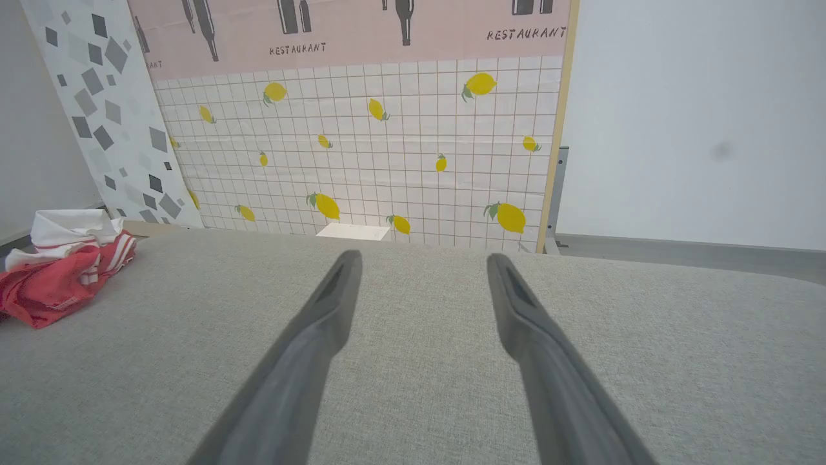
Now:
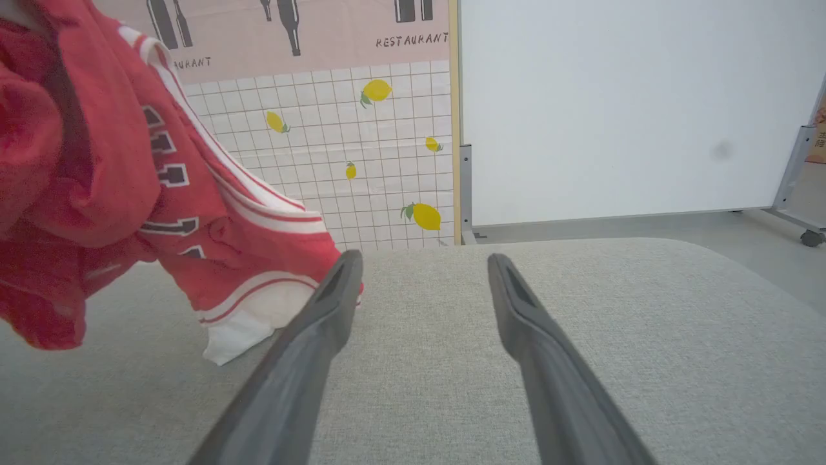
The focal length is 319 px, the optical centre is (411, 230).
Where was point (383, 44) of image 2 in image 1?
[495, 36]
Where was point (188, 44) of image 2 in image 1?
[307, 29]
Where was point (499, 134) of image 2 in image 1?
[602, 138]
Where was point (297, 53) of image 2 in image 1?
[407, 43]
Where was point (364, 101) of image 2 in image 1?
[465, 94]
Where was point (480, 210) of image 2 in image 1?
[569, 218]
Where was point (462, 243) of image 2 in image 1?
[543, 250]
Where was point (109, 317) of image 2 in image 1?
[238, 274]
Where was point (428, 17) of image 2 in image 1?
[547, 10]
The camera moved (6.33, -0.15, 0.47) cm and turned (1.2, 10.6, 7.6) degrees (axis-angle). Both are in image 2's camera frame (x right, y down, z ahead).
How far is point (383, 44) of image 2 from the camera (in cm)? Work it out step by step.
In image 1: (495, 36)
Lens distortion: small
Without the rotation = (495, 36) rotated by (-1.2, -10.6, -7.6) degrees = (409, 44)
Parallax in x = 409 - 383 = 26 px
Pixels from centre = 409 - 411 = -2 px
Depth = (focal length * move right - pixels from centre * move ahead) / parallax = (319 * 6.33 - (-2) * 0.47) / 26 = (2019.27 - (-0.94)) / 26 = 2020.21 / 26 = 77.7 cm
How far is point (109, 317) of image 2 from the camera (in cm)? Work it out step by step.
In image 1: (238, 274)
Lens distortion: too large to triangulate
Depth ≈ 34.9 cm
